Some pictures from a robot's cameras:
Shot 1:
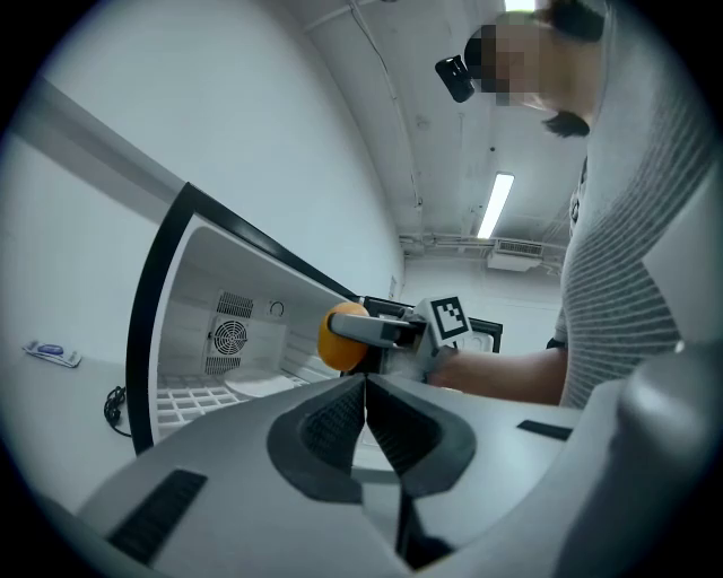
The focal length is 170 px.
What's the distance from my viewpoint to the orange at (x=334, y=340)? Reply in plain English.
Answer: 0.6 ft or so.
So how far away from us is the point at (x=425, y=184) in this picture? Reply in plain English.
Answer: 7.2 ft from the camera.
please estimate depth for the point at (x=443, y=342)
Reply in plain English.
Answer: The depth is 0.6 ft.
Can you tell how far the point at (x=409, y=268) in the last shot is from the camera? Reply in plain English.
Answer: I'd say 12.8 ft.
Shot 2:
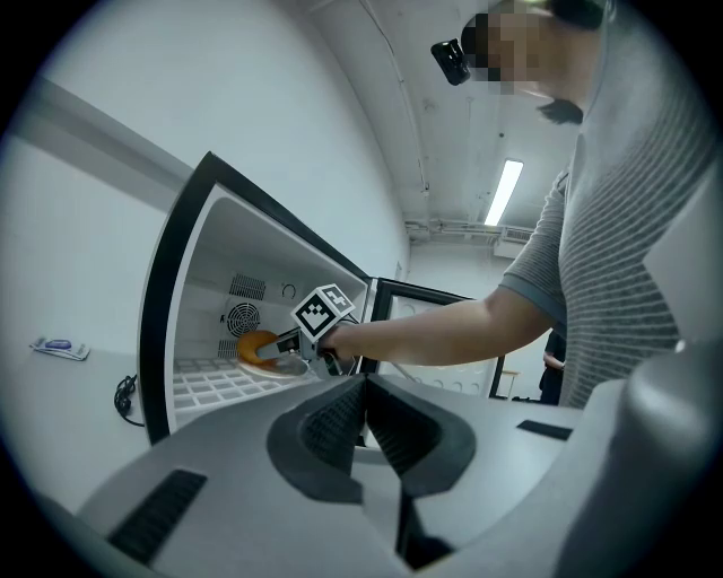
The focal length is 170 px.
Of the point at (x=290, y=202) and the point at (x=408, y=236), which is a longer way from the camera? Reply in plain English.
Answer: The point at (x=408, y=236), by depth.
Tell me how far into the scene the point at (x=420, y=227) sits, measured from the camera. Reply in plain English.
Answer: 10.8 ft, roughly.
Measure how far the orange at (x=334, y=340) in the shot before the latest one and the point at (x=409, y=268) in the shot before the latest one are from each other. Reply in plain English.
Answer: Around 12.8 ft.
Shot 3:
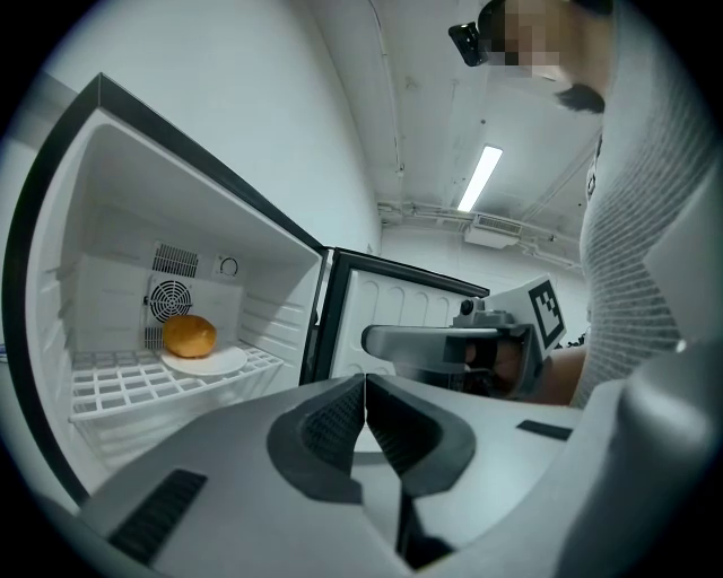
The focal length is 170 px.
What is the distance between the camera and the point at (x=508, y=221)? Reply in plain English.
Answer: Approximately 7.9 ft.
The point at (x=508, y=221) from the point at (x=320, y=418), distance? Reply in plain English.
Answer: ~12.5 ft
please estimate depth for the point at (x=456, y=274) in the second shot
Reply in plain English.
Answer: Approximately 11.1 ft.
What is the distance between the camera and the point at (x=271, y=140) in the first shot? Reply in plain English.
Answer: I'd estimate 2.3 ft.
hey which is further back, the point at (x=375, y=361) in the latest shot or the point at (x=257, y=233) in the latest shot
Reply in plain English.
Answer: It's the point at (x=375, y=361) in the latest shot.
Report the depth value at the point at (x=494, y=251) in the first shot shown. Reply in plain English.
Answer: Around 8.9 ft.
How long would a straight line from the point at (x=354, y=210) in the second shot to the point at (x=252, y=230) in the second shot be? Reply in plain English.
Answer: Straight line: 4.9 ft.
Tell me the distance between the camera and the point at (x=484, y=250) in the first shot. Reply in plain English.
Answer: 10.3 ft from the camera.
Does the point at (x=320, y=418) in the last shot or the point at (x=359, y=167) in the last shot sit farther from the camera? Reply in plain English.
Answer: Looks like the point at (x=359, y=167) in the last shot.
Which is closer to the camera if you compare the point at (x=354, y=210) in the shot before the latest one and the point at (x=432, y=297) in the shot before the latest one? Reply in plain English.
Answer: The point at (x=432, y=297) in the shot before the latest one is closest.
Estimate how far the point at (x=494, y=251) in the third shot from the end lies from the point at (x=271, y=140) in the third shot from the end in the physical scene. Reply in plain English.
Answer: Around 11.8 ft, point to point.
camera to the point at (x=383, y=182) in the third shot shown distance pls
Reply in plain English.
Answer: Its depth is about 8.3 ft.
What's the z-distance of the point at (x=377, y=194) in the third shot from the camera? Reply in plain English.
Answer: 9.4 ft from the camera.
